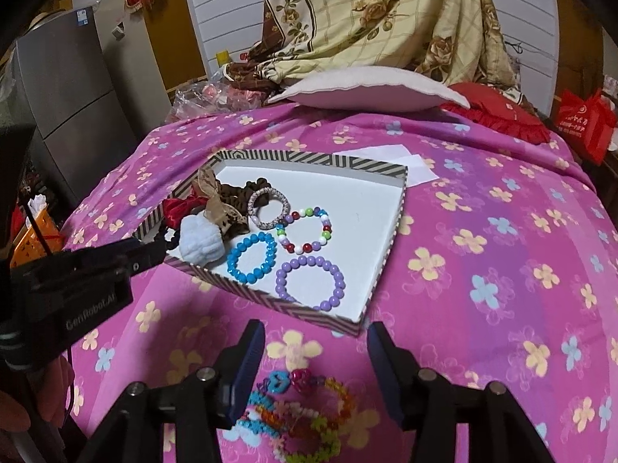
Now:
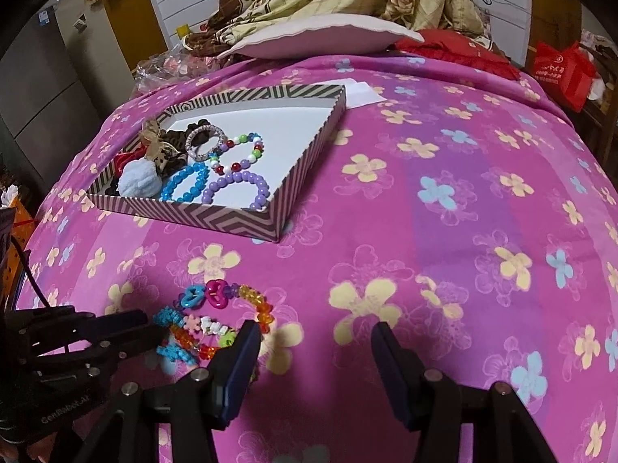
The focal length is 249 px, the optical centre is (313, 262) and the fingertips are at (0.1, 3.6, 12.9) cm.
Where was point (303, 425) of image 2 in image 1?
out of view
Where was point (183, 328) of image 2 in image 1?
[272, 412]
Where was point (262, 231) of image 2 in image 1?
[347, 331]
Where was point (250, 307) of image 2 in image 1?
[334, 395]
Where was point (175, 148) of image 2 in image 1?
[239, 213]
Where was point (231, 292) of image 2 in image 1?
[317, 382]
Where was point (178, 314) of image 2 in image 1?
[268, 400]
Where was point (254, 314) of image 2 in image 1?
[338, 402]
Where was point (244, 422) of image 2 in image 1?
out of view
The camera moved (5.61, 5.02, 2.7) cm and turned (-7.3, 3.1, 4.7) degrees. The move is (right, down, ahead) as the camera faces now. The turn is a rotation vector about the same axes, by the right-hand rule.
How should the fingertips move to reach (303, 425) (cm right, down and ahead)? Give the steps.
Match in image 1: out of view, so can't triangulate
Depth by eye ≈ 11.9 cm
Right of the camera ≈ -0.5 cm
Down from the camera ≈ 9.2 cm
Offset = (right, down, depth) - fingertips = (-0.5, 9.2, 11.9) - (0.1, 3.6, 12.9) = (-0.6, 5.6, -1.0) cm
Is that point where the fingertips would close? no
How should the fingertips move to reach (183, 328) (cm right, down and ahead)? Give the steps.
Match in image 1: (272, 412)
Lens distortion: too large to triangulate
Depth by eye ≈ 15.0 cm
Right of the camera ≈ -8.9 cm
Down from the camera ≈ 4.5 cm
Offset = (right, down, depth) - fingertips = (-8.9, 4.5, 15.0) - (0.1, 3.6, 12.9) = (-9.0, 0.9, 2.1) cm
Is that point where the fingertips would close? no
